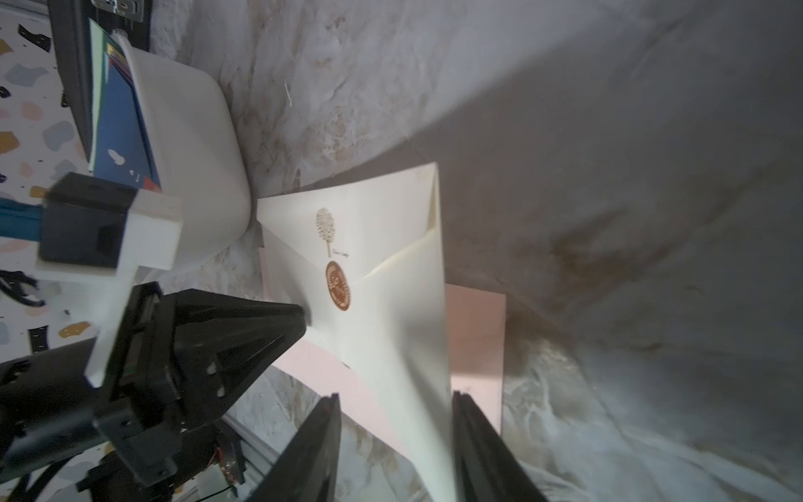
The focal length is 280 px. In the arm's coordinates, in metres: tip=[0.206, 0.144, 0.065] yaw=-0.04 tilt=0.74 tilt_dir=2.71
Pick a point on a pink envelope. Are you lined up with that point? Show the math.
Pink envelope: at (475, 309)
Spot straight below the gripper: (467, 346)
Offset right in the image ≈ 0.002 m
Offset up in the image ≈ 0.018 m
Image right, in the arm's axes = (cos(yaw), sin(yaw)) = (cos(-0.04), sin(-0.04)) = (0.999, -0.040)
Image up, in the arm's axes = (-sin(yaw), cos(yaw)) = (0.040, 0.999)
Move = offset right * image right + offset up * image up = 0.002 * (0.999, -0.040) + 0.018 * (0.040, 0.999) = (0.003, 0.018) m
Goal = tip + move = (0.206, 0.144) + (0.003, 0.018) = (0.209, 0.162) m
Distance to move = sqrt(0.003^2 + 0.018^2) = 0.018 m
Lined up (within 0.02 m)? 0.018 < 0.02, so yes
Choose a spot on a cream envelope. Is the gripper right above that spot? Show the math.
Cream envelope: at (352, 239)
Spot straight below the gripper: (467, 346)
Offset right in the image ≈ -0.073 m
Offset up in the image ≈ 0.040 m
Image right, in the arm's axes = (cos(yaw), sin(yaw)) = (cos(-0.04), sin(-0.04)) = (0.999, -0.040)
Image up, in the arm's axes = (-sin(yaw), cos(yaw)) = (0.040, 0.999)
Move = offset right * image right + offset up * image up = -0.073 * (0.999, -0.040) + 0.040 * (0.040, 0.999) = (-0.071, 0.043) m
Goal = tip + move = (0.206, 0.144) + (-0.071, 0.043) = (0.135, 0.187) m
Distance to move = sqrt((-0.071)^2 + 0.043^2) = 0.083 m
Lined up (within 0.02 m)? 0.083 >= 0.02, so no
